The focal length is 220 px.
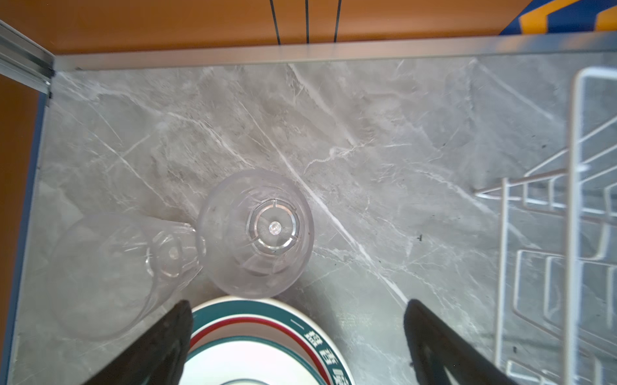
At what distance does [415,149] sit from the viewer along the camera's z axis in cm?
24.6

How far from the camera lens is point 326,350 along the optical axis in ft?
0.62

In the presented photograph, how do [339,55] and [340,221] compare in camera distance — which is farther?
[339,55]

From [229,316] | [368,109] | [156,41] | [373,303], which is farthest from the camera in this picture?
[156,41]

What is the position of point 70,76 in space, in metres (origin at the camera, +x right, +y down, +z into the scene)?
(-0.303, -0.138, 0.263)

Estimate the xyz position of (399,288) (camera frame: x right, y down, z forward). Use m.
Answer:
(0.093, 0.092, 0.232)

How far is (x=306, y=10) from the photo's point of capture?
242 mm

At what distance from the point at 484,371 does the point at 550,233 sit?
0.857 ft

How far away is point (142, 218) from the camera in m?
0.24

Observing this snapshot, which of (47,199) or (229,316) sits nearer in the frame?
(229,316)

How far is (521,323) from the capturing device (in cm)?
22.7

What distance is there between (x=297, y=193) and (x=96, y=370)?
0.920 ft

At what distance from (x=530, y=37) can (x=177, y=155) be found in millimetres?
442

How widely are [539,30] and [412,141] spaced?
8.38 inches

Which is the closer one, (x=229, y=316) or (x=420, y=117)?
(x=229, y=316)

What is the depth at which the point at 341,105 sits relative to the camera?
25.3 centimetres

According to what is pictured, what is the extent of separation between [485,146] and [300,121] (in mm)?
203

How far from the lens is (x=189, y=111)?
0.841ft

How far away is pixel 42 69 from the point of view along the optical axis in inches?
11.09

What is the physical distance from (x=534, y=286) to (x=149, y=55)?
1.658 ft

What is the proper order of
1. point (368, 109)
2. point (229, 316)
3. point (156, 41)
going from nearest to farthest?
point (229, 316), point (368, 109), point (156, 41)

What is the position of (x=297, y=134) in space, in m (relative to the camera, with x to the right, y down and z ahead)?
(-0.013, -0.063, 0.251)

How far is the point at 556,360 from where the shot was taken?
22.3cm
